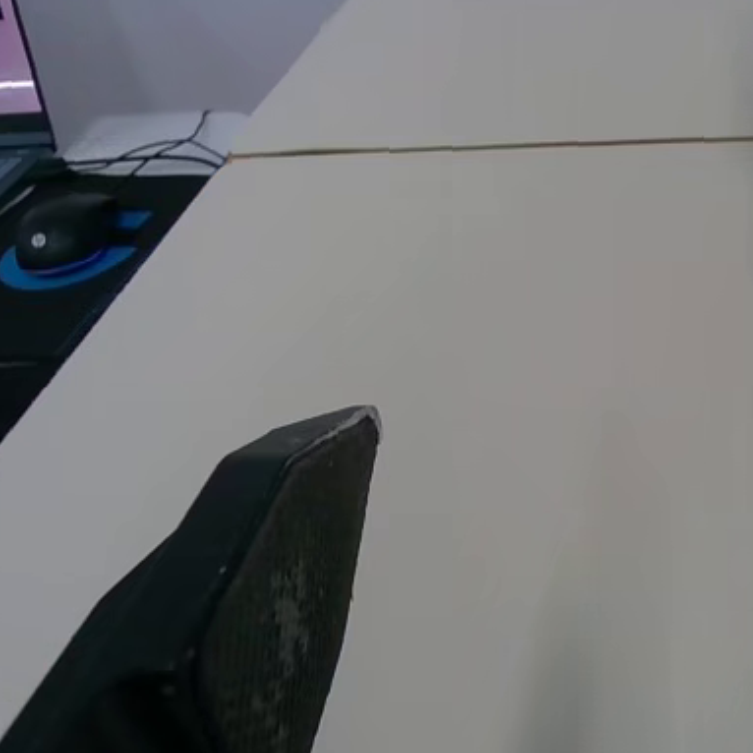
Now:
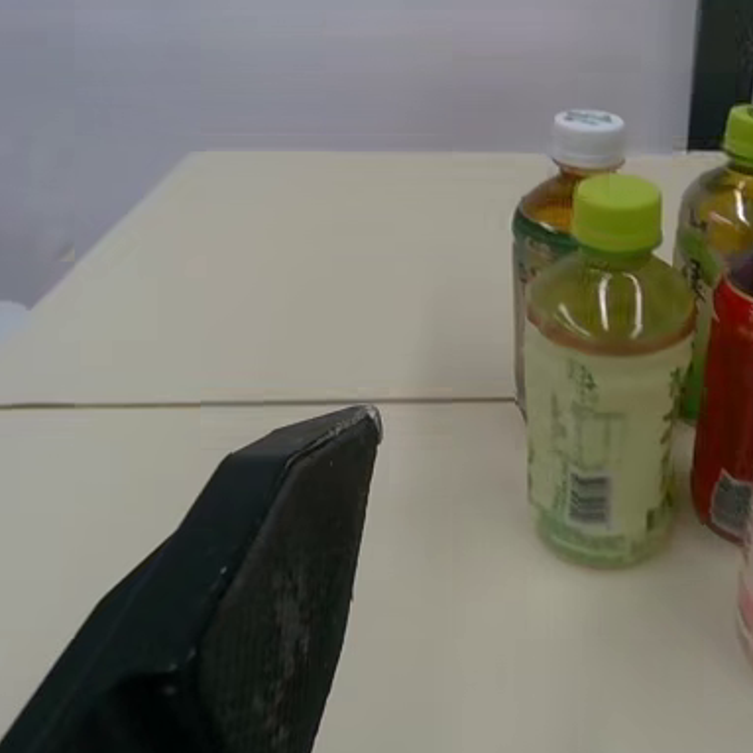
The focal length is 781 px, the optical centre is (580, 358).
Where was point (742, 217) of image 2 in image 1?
out of view
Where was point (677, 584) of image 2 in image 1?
out of view
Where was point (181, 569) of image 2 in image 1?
on the gripper
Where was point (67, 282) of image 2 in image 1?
[320, 46]
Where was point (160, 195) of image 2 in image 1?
out of view
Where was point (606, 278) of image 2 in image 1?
out of view
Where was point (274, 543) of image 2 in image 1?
on the gripper
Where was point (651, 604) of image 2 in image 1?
out of view
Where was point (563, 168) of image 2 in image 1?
out of view
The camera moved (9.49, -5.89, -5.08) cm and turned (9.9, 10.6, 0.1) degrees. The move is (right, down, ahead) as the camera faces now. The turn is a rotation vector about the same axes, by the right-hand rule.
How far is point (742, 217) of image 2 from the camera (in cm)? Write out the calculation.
Same point in image 1: out of view, so can't triangulate
Depth: about 33.7 cm
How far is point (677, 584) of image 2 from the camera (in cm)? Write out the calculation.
Same point in image 1: out of view, so can't triangulate
Depth: about 32.0 cm
